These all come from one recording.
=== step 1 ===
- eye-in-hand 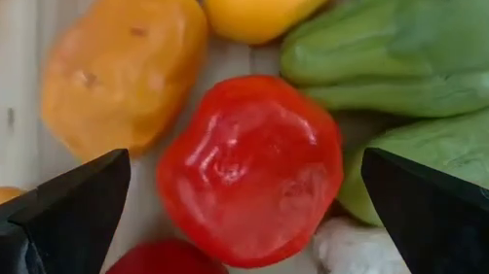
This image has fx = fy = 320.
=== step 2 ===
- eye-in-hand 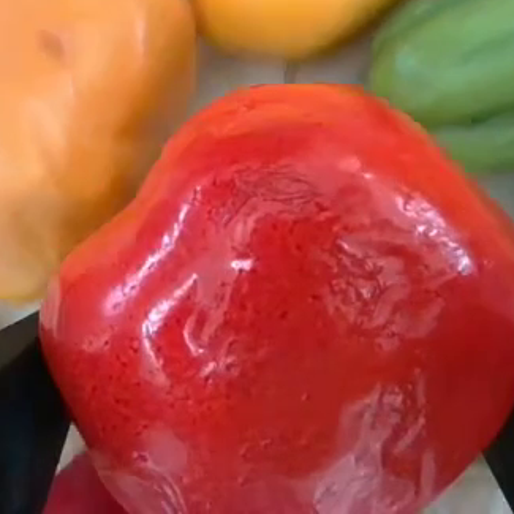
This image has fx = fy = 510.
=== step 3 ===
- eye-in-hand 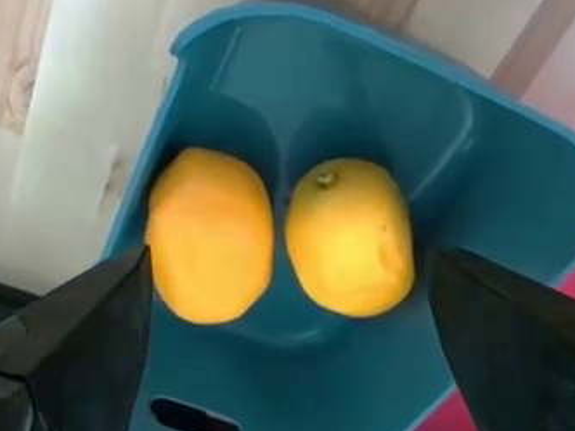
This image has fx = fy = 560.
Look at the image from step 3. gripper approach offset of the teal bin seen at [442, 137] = 14 cm
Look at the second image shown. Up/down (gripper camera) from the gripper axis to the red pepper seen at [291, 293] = up
